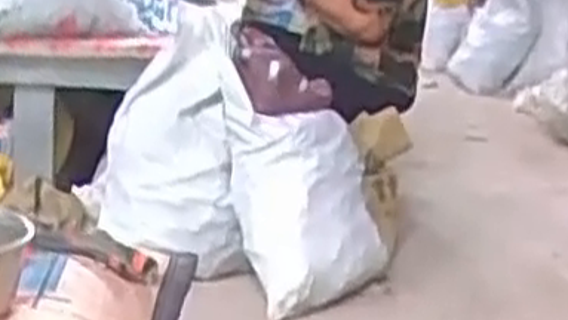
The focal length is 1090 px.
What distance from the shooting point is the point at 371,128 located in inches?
109.01

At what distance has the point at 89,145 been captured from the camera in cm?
254.1

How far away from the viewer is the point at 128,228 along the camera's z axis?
2.409 meters

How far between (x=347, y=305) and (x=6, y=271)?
5.137ft

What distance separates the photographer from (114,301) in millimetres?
899

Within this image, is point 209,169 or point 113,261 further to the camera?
point 209,169

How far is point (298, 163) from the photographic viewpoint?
2.377 m

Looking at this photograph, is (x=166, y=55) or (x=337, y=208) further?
(x=166, y=55)

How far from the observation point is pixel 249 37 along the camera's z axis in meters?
2.547

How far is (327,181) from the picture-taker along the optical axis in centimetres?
239.4

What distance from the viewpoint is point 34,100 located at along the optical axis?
259.6 cm

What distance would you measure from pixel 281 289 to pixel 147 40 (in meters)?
0.761

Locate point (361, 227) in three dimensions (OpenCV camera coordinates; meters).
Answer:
(0.165, 0.145, 2.378)

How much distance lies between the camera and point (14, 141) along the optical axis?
260.0cm

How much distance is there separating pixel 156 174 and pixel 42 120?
382 mm

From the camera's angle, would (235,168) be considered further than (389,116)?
No

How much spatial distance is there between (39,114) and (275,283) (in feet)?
2.389

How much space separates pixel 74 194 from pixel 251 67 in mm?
521

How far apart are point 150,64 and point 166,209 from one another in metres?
0.428

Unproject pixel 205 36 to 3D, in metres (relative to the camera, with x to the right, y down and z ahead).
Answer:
(-0.183, -0.288, 2.523)

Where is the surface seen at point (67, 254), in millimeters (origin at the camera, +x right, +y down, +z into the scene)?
(-185, 81, 925)

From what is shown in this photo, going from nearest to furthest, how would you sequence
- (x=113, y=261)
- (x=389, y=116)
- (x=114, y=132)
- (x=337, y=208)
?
1. (x=113, y=261)
2. (x=337, y=208)
3. (x=114, y=132)
4. (x=389, y=116)

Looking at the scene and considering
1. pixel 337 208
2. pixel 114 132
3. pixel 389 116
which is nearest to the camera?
pixel 337 208
